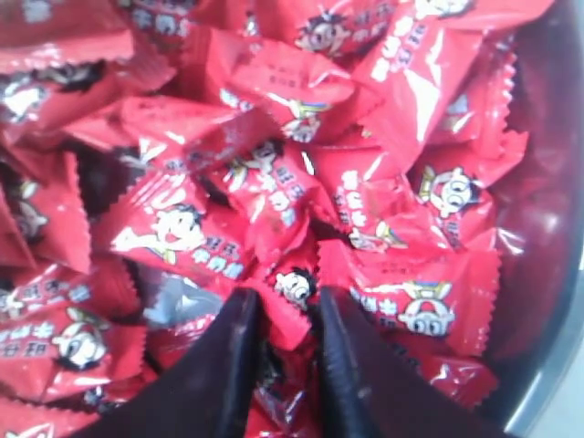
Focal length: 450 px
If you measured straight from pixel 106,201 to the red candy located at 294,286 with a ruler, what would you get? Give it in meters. 0.050
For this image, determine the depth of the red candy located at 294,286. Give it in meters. 0.111
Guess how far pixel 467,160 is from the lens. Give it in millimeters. 110
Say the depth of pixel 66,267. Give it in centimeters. 11.1
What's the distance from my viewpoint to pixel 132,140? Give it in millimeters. 94
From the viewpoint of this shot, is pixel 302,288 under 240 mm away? Yes.
